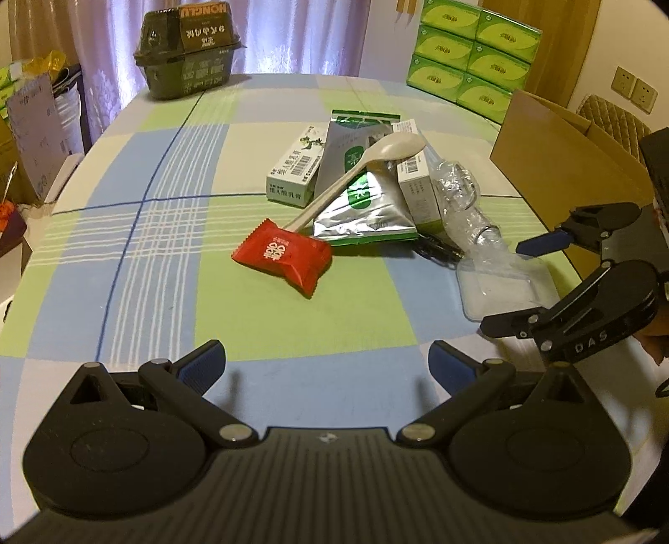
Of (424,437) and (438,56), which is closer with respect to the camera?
(424,437)

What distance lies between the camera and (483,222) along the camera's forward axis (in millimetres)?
256

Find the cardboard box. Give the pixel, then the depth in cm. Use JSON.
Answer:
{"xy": [560, 155], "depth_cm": 27.8}

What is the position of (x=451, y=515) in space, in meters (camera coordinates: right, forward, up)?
(0.020, 0.036, -0.041)

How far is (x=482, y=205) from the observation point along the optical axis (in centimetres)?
33.3

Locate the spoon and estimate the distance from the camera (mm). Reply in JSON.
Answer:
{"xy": [394, 147], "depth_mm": 244}

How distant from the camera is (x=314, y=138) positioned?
32.6cm

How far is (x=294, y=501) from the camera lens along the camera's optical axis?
0.136 ft

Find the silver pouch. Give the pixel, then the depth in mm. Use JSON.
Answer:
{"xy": [368, 204], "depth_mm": 247}

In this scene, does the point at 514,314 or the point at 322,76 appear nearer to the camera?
the point at 514,314

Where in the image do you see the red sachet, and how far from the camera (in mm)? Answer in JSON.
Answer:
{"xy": [282, 255], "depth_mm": 218}

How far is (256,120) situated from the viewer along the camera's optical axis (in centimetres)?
40.4

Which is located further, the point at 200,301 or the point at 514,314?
the point at 200,301

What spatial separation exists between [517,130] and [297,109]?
33.4cm

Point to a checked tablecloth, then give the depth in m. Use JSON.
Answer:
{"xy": [292, 318], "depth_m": 0.206}

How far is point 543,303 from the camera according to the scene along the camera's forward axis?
24.0 centimetres

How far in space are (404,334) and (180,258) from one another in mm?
178

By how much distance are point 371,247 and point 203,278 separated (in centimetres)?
13.8

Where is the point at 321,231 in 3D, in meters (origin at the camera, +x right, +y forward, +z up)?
(-0.005, 0.243, 0.028)

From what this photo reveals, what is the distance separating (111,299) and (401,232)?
9.13 inches

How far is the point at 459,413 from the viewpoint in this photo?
6.5cm

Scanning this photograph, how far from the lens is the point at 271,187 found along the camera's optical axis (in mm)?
276
